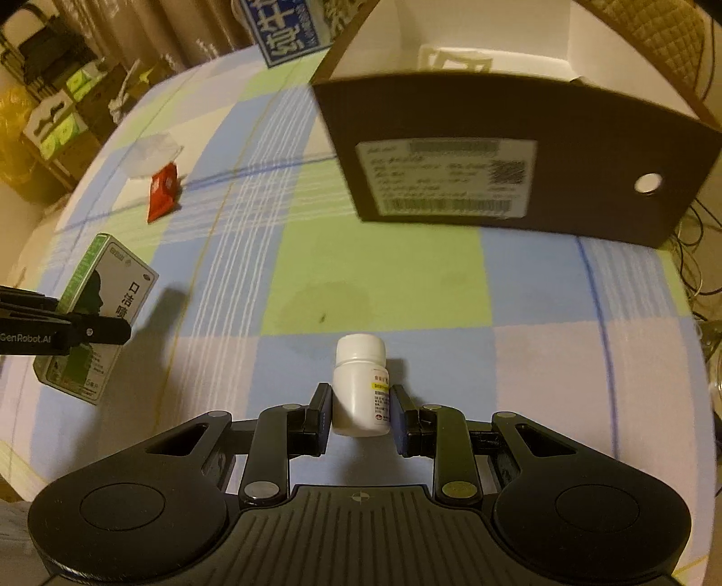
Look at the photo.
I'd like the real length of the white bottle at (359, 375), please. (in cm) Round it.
I make the white bottle at (359, 375) about 4 cm.
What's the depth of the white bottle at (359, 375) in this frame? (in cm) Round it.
Its depth is about 14 cm.
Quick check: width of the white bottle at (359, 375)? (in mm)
My estimate is 23 mm.
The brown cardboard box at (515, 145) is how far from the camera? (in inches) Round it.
The camera is 6 in from the brown cardboard box at (515, 145).
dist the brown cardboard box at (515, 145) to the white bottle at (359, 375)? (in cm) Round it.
About 14 cm apart.
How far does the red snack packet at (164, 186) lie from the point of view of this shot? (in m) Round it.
Close to 0.31 m.
